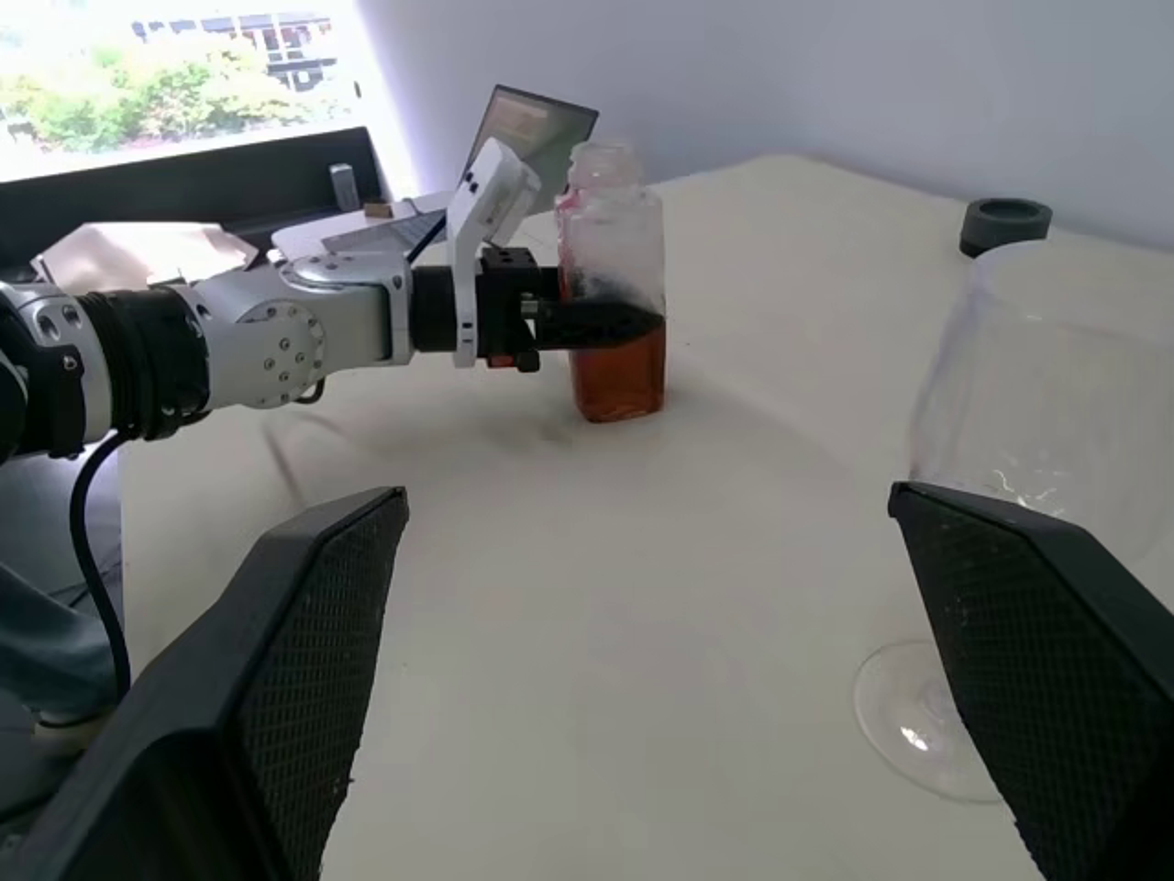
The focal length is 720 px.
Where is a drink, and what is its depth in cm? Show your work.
Location: (620, 384)
Edge pixels: (603, 146), (625, 418)
Span in pixels = sqrt((625 - 603)^2 + (418 - 146)^2) = 273 px
Real span: about 15.7 cm
Depth = focal length * real span / span in pixels = 720 * 15.7 / 273 = 41.4 cm
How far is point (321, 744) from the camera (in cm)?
7.1
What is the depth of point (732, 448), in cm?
41.4
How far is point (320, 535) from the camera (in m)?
0.076
